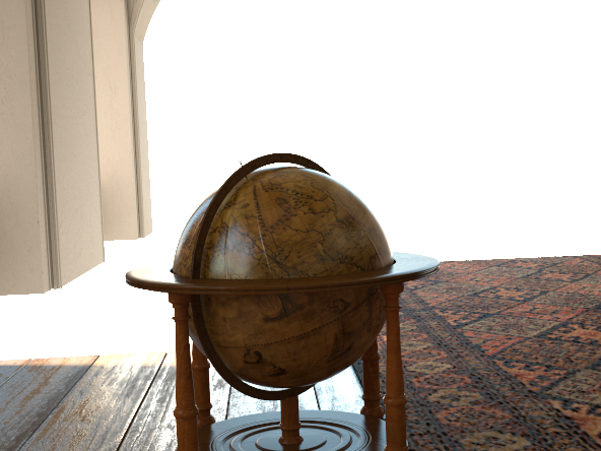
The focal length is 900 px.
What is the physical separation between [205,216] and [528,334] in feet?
13.7

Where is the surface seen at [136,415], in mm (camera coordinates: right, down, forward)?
(-931, 1084, 5158)

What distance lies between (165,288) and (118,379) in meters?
3.04

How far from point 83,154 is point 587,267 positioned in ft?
23.2

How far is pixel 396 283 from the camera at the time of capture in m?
3.31

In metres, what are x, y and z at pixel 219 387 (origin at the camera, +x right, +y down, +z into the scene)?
(-0.51, 1.03, 5.75)

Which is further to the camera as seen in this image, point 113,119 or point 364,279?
point 113,119

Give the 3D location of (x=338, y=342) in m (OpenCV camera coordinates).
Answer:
(0.14, 0.44, 3.40)

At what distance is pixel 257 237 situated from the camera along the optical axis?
10.9ft

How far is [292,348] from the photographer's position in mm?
3347

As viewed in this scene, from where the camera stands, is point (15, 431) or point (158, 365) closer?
point (15, 431)

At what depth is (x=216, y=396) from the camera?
217 inches

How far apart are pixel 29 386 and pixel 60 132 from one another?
6.08m

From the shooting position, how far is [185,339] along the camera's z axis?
3.31 metres

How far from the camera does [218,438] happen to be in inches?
152

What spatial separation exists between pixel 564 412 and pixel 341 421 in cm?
142

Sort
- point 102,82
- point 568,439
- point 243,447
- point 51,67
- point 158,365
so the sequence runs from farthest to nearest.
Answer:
point 102,82 > point 51,67 > point 158,365 > point 568,439 > point 243,447

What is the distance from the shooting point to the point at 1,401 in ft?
18.5

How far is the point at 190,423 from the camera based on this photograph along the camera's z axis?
10.9 feet

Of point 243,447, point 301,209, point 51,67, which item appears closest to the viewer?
point 301,209

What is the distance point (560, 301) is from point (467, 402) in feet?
12.2

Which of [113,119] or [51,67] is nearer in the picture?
[51,67]

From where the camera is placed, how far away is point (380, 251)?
138 inches
